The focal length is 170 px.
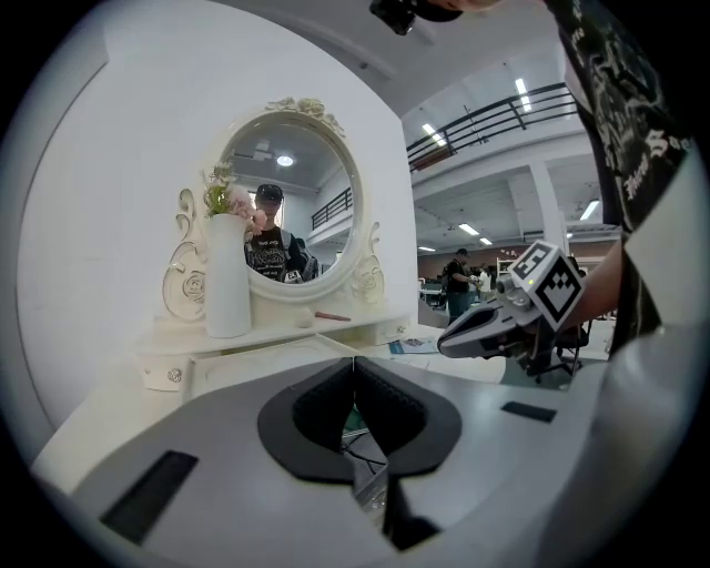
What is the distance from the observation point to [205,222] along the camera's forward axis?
0.292 m

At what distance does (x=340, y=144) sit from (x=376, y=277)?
52.2cm

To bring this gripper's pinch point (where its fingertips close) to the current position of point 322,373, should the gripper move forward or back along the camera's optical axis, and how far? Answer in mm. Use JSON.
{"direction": "back", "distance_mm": 24}

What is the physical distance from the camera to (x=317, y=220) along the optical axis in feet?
1.702

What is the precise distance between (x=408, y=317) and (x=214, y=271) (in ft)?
1.785

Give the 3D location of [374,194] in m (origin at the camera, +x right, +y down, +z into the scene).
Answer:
(0.084, -0.342, 0.624)

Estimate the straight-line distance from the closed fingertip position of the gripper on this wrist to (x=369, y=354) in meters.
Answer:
0.335

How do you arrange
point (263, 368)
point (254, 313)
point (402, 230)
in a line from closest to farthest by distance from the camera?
point (263, 368) < point (254, 313) < point (402, 230)

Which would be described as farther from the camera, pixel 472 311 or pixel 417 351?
pixel 417 351

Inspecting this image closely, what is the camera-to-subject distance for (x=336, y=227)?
560mm

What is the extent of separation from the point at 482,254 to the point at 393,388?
24.059 feet

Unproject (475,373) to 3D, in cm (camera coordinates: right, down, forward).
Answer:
(25.8, 19.9, 28.0)

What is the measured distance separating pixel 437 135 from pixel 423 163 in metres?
0.627

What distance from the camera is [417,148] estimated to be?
9.268 feet

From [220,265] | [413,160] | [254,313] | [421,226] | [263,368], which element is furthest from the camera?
[421,226]

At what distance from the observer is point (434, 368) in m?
0.320

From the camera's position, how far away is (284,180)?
0.449 m

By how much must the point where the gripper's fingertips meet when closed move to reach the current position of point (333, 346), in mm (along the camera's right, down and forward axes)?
(-44, 68, 179)

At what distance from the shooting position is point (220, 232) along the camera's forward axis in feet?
0.866

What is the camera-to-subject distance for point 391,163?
72.7 cm

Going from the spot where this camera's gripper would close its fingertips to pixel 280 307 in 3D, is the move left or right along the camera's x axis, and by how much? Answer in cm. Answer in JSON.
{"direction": "left", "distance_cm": 19.8}

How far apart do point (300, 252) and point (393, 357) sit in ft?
1.269

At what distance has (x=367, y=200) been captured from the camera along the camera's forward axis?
578mm

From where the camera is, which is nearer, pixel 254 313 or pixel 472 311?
pixel 472 311

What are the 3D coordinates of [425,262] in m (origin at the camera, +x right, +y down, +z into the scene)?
(2.717, -0.659, 5.985)

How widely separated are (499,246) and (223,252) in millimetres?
7405

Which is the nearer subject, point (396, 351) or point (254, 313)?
point (254, 313)
